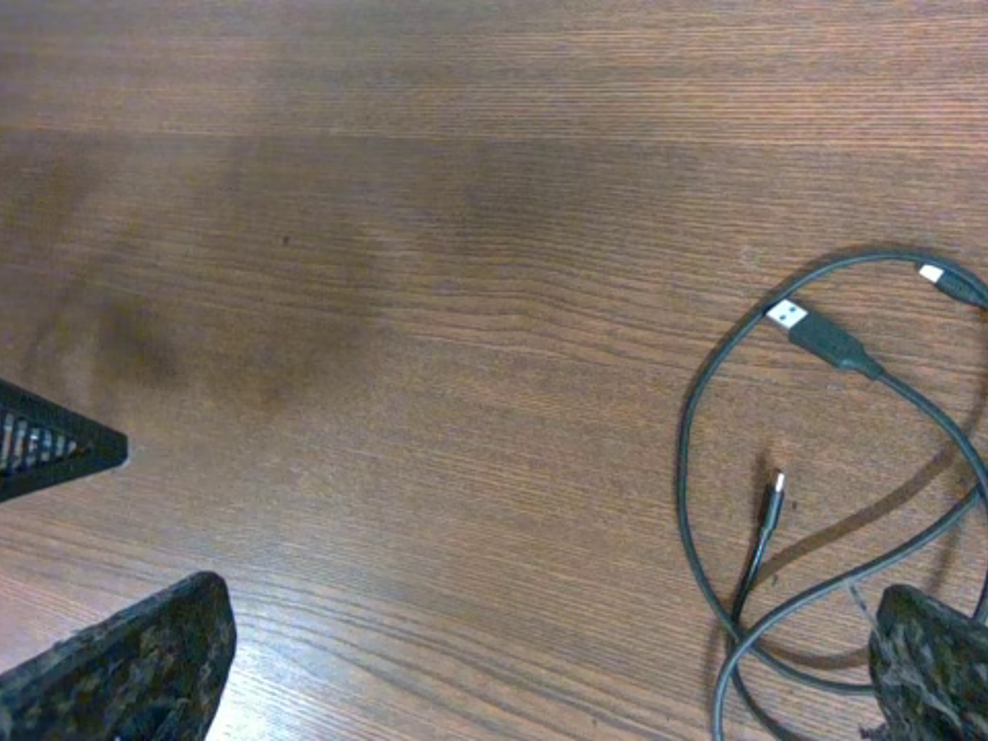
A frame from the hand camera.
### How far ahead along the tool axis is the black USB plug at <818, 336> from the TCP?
179 millimetres

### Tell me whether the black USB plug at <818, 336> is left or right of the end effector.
right

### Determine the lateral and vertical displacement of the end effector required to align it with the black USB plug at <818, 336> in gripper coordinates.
right 104 millimetres; down 29 millimetres

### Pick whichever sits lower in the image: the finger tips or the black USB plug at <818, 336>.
the finger tips

